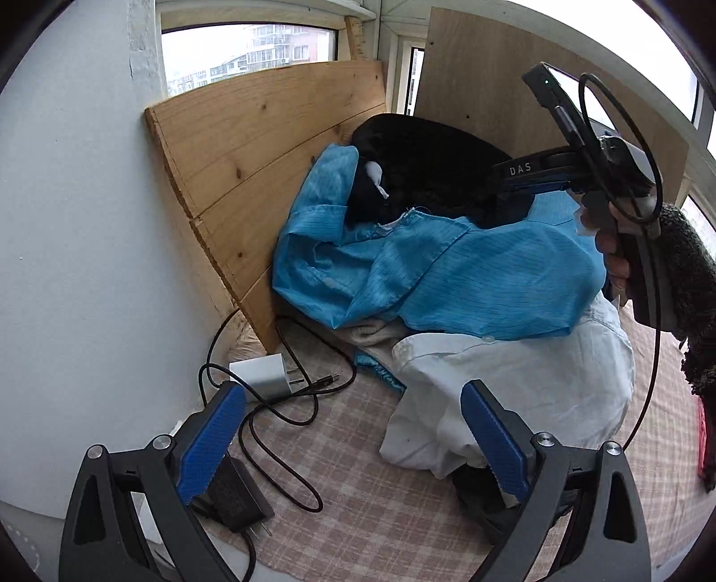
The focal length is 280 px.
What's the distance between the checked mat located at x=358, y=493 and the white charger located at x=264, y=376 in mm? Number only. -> 141
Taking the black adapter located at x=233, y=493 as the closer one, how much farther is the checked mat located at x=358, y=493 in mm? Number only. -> 34
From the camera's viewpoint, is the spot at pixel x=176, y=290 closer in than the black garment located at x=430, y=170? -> Yep.
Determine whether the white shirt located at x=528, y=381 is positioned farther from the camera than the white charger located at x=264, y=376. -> Nope.
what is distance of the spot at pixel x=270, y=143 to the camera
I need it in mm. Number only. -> 207
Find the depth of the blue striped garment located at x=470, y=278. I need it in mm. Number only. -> 249
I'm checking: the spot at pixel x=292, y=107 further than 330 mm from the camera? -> Nope.
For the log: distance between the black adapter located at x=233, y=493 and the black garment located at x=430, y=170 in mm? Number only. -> 449
